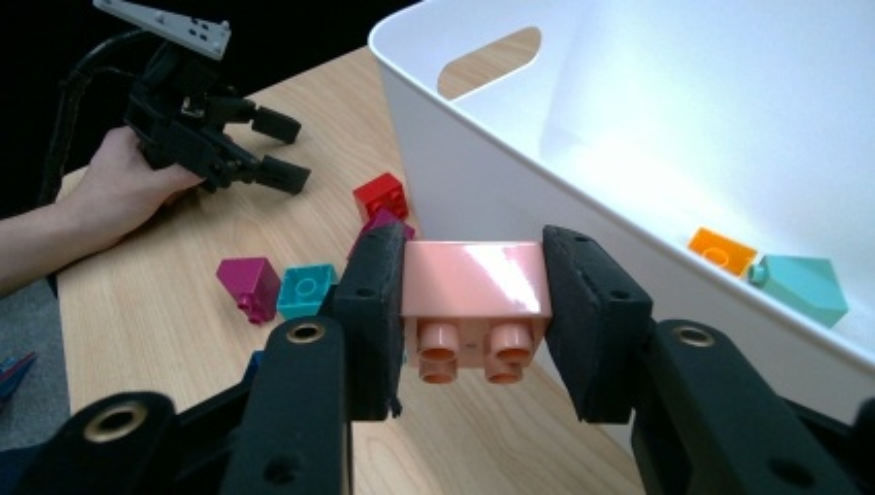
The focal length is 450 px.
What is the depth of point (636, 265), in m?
0.123
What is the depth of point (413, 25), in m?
0.234
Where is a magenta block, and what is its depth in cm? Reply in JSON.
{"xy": [246, 275], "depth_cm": 28.1}
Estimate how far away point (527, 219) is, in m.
0.161
